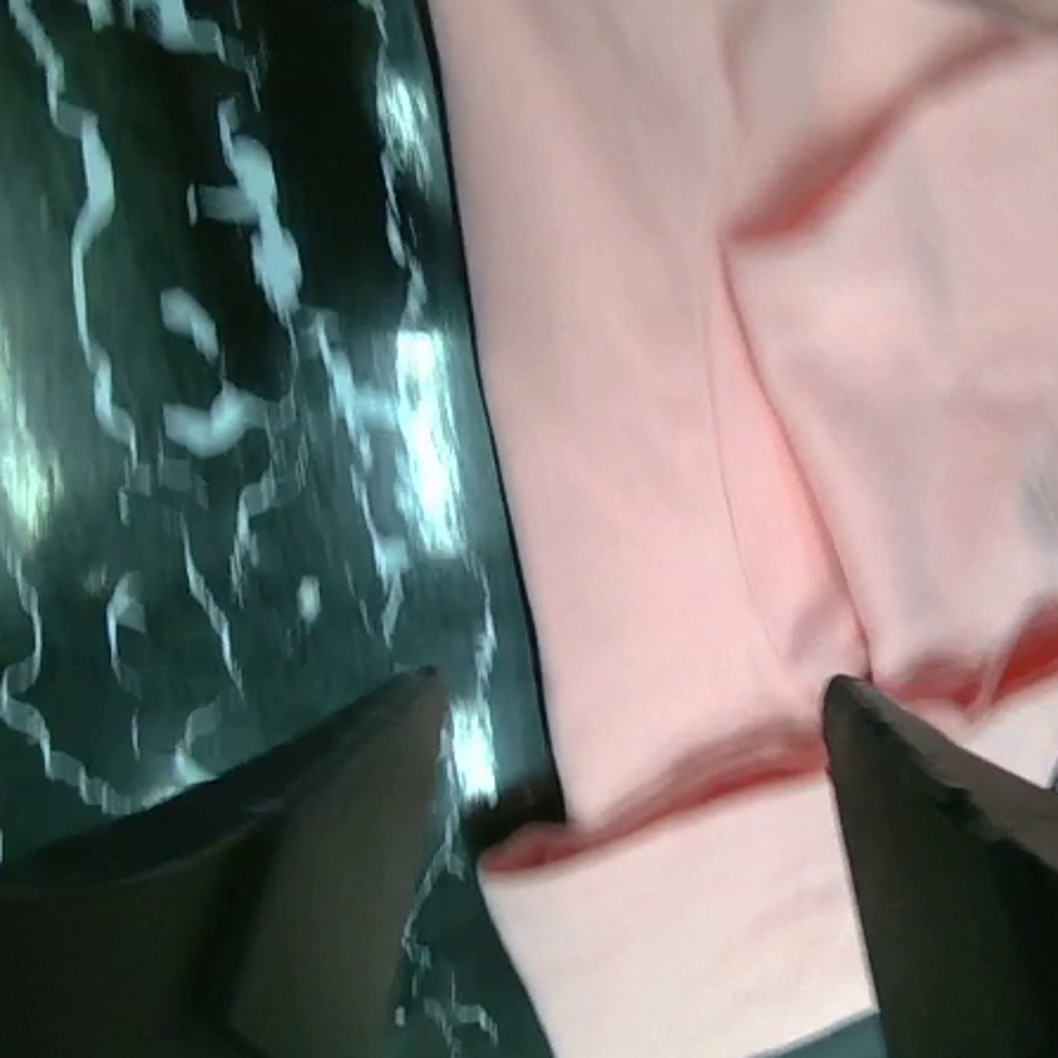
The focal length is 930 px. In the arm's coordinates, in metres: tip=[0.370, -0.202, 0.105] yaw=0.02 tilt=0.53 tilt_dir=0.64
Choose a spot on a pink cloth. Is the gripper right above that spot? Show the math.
Pink cloth: at (855, 282)
Where the gripper would land: (472, 468)
Offset right in the image: about 0.096 m
Offset up in the image: about 0.036 m
Image right, in the arm's axes = (cos(yaw), sin(yaw)) = (cos(0.02), sin(0.02)) = (1.000, 0.020)
Image up, in the arm's axes = (-sin(yaw), cos(yaw)) = (-0.020, 1.000)
Move = offset right * image right + offset up * image up = 0.096 * (1.000, 0.020) + 0.036 * (-0.020, 1.000) = (0.095, 0.038) m
Goal = tip + move = (0.370, -0.202) + (0.095, 0.038) = (0.465, -0.164) m
Length of the move = sqrt(0.095^2 + 0.038^2) = 0.102 m
Lined up (within 0.02 m)? 0.102 >= 0.02, so no
